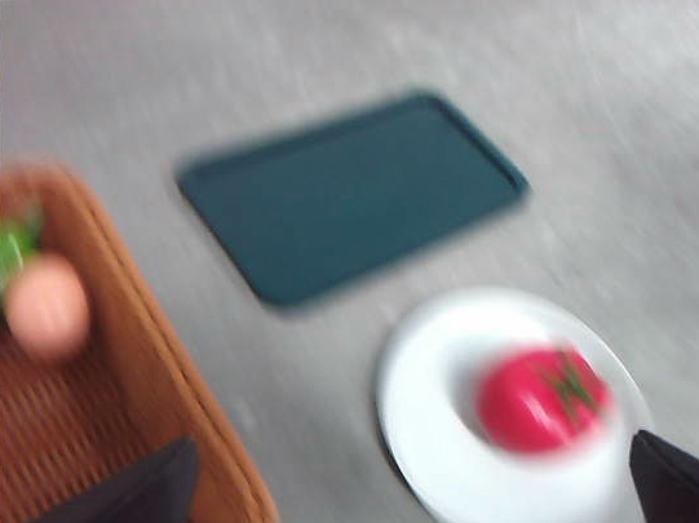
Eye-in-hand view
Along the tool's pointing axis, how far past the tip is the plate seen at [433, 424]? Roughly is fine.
About 23 centimetres.
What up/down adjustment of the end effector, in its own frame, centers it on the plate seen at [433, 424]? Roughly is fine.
Down by 14 centimetres.
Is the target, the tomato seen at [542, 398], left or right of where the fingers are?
Right.
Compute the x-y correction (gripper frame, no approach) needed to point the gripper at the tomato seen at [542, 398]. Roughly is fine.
Right by 7 centimetres, down by 10 centimetres.
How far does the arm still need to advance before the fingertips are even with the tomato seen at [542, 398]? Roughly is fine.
About 21 centimetres.
